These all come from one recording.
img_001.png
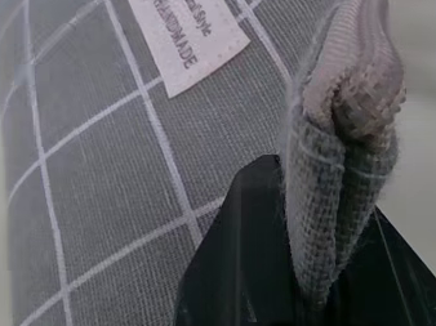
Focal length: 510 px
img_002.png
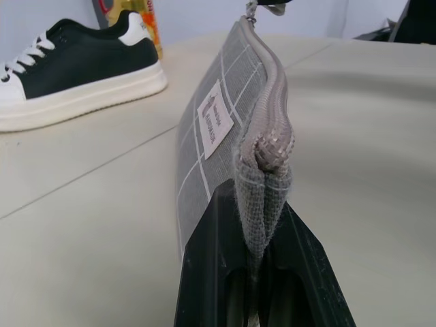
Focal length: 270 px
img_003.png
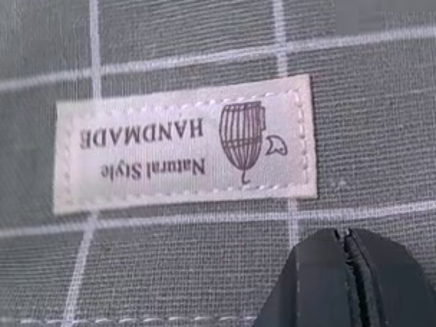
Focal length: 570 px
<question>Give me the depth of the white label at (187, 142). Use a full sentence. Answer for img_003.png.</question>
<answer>The distance from the camera to the white label at (187, 142) is 11.2 centimetres.</answer>
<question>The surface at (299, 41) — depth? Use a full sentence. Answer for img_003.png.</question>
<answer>From the lens, the surface at (299, 41) is about 11.3 centimetres away.</answer>
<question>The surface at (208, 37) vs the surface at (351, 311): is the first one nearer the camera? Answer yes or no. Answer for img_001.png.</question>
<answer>no</answer>
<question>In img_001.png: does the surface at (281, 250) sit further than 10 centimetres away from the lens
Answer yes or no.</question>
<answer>no</answer>
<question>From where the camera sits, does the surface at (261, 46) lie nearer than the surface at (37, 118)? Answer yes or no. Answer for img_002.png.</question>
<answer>yes</answer>
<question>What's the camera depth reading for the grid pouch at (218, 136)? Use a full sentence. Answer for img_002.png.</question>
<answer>In camera coordinates, the grid pouch at (218, 136) has a depth of 13.3 centimetres.</answer>
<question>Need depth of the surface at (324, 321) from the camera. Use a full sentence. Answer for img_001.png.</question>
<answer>The surface at (324, 321) is at a depth of 6.3 centimetres.</answer>
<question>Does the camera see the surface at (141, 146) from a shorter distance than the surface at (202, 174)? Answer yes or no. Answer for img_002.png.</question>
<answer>no</answer>
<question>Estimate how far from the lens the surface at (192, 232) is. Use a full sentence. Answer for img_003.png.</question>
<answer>The surface at (192, 232) sits 10.5 centimetres from the camera.</answer>
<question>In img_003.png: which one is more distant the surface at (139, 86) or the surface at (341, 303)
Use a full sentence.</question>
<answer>Depth comparison of the surface at (139, 86) and the surface at (341, 303): the farther is the surface at (139, 86).</answer>
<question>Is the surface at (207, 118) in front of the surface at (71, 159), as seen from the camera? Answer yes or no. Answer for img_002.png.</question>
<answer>yes</answer>
